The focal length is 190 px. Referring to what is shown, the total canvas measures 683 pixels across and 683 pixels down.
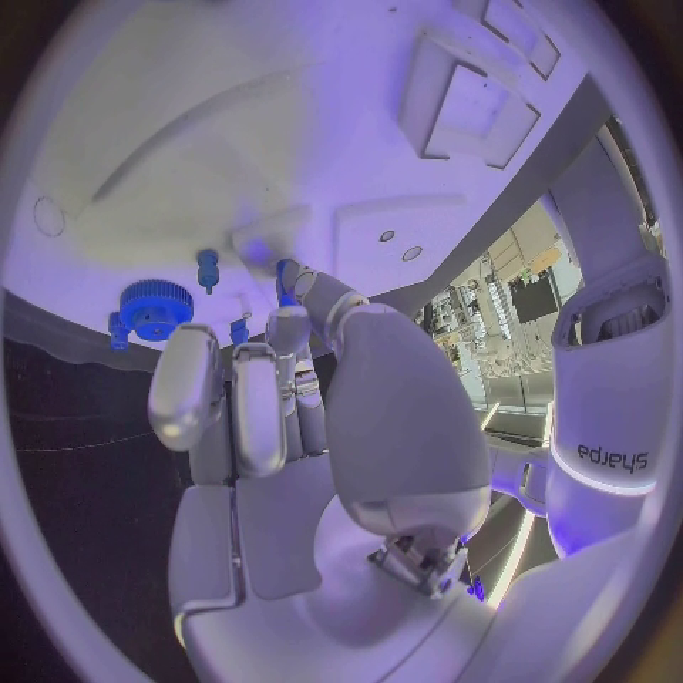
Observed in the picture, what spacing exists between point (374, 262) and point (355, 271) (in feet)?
0.07

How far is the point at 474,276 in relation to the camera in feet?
6.94

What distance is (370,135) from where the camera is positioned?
7.1cm

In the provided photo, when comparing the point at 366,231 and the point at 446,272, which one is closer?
the point at 366,231

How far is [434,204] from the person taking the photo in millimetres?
120

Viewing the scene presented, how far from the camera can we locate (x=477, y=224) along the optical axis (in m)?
0.17

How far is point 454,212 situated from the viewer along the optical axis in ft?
0.43

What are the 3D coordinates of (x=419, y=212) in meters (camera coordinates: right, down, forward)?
(0.062, -0.077, 0.123)

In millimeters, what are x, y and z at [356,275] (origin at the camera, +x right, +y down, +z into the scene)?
(21, -54, 190)

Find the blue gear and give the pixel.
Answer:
(152, 308)

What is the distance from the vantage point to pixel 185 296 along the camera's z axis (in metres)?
0.12

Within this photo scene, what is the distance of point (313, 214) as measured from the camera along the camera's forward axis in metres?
0.11

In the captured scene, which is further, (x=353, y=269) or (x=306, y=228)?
(x=353, y=269)

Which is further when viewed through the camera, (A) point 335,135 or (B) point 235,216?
(B) point 235,216

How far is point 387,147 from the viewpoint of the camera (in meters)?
0.08

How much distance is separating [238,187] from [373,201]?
0.273 feet

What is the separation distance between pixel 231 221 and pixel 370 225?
91 millimetres

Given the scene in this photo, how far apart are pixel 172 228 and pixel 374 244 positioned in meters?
0.14
